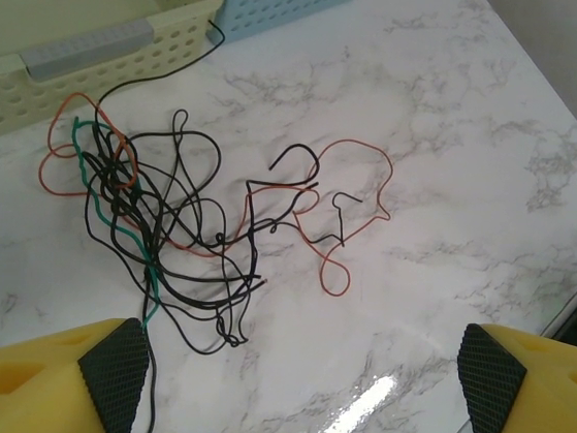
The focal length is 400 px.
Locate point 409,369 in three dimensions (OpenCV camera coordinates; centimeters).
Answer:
(10.2, 12.9, 33.6)

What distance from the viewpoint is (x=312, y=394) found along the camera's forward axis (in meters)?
0.306

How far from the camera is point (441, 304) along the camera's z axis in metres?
0.367

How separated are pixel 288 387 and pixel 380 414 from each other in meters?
0.080

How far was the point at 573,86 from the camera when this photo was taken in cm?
56.6

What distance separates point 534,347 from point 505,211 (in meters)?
0.402

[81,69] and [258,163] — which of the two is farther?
[258,163]

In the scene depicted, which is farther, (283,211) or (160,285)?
(283,211)

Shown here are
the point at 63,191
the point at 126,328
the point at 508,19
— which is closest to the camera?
the point at 126,328

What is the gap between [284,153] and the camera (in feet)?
1.145

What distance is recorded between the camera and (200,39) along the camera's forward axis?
0.334 metres

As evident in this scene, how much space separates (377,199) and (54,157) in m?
0.272

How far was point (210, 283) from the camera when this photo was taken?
1.013 feet

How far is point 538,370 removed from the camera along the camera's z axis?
0.222 feet

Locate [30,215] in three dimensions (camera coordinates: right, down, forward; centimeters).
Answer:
(-18.2, -0.1, 28.6)

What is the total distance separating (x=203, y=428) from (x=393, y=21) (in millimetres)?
461

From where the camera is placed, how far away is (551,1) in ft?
1.781

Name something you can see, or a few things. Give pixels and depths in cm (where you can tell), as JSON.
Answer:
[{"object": "glossy marble table", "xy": [456, 209], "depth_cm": 40.9}, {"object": "cables", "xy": [158, 220]}]
